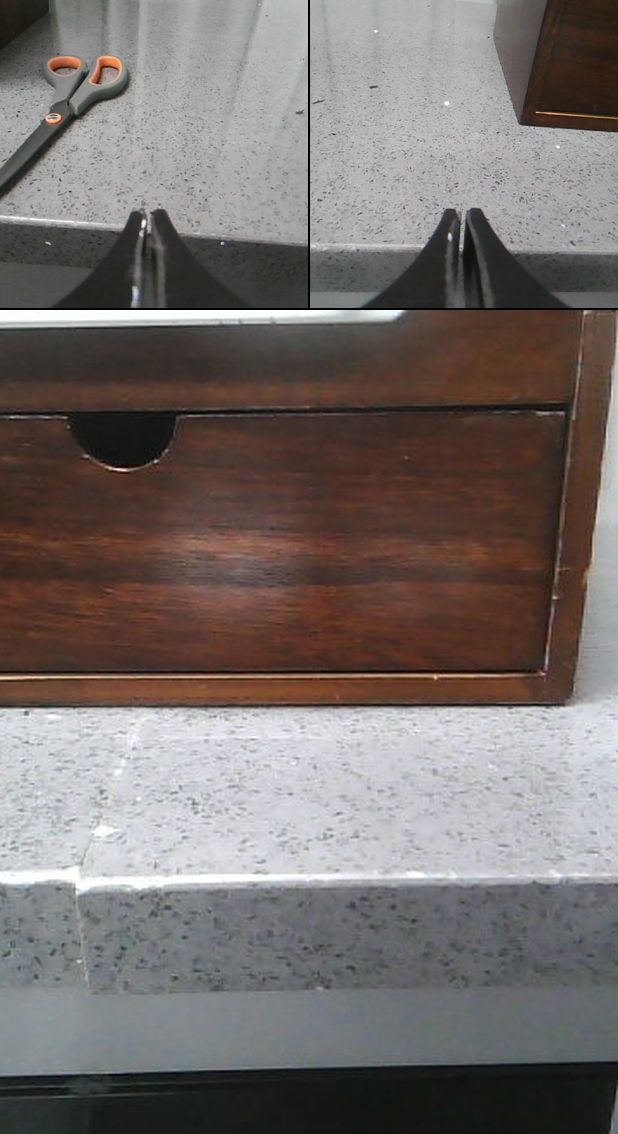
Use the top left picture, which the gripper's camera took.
### If you want to line up with the scissors located at 67,103, is it a left or a right move? Answer in JSON.
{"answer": "left"}

### How far in the gripper's pointing direction does the scissors located at 67,103 lie beyond the fingertips? Report lengths in centimetres. Answer in JSON.
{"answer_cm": 14.2}

### Tell me the up/down offset of the scissors located at 67,103 relative to the end effector's line of sight in the wrist image. Report lengths in centimetres. Answer in JSON. Use signs: + is up.
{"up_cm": 1.8}

